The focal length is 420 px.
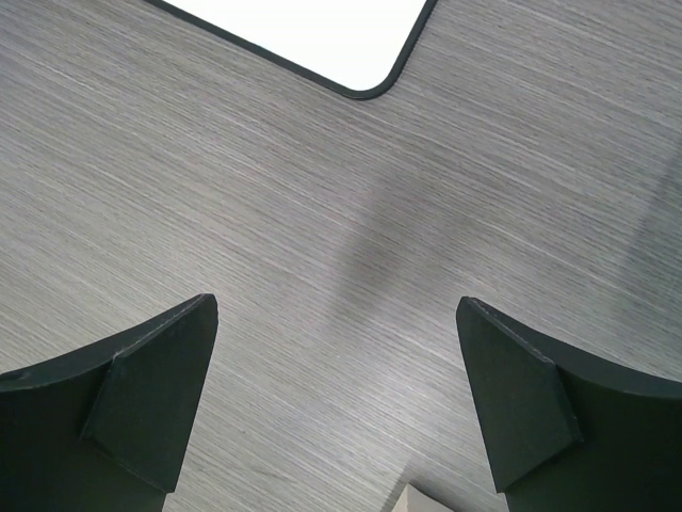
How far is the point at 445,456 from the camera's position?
275mm

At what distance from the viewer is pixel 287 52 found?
27.8 centimetres

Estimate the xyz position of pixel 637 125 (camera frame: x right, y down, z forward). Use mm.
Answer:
(175, -77, 245)

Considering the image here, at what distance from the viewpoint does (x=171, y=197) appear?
30.1cm

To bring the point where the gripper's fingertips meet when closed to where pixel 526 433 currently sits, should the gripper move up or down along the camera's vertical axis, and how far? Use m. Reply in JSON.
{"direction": "down", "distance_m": 0.023}

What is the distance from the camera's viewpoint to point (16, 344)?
331mm

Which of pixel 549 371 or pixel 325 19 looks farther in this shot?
pixel 325 19

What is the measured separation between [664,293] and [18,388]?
0.998 ft

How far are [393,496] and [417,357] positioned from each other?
9.8 centimetres

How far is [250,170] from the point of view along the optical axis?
0.289 metres

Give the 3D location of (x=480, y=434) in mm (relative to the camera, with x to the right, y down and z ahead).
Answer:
(90, 117, 270)

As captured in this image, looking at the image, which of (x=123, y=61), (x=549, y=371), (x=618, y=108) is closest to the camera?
(x=549, y=371)

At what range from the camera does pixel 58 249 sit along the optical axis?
320 mm

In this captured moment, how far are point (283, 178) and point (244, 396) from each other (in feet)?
0.514

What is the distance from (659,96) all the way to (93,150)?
14.95 inches

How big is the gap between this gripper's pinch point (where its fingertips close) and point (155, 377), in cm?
6.5

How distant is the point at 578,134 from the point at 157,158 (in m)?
0.282

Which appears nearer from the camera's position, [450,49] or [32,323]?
[450,49]

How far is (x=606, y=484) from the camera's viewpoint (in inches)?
2.73

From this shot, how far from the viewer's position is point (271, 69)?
284 millimetres

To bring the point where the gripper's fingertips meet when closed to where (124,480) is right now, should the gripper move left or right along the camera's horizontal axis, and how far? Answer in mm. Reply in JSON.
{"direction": "left", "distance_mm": 44}

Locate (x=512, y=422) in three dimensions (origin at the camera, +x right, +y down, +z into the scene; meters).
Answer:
(0.042, 0.041, 0.102)

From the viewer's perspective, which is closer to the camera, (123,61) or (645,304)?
(645,304)

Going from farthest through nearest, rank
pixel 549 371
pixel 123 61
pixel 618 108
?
1. pixel 123 61
2. pixel 618 108
3. pixel 549 371

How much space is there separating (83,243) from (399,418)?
0.873ft

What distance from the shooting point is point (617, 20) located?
24.4cm

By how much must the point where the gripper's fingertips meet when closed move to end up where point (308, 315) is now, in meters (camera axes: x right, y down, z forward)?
(-0.021, 0.023, 0.138)
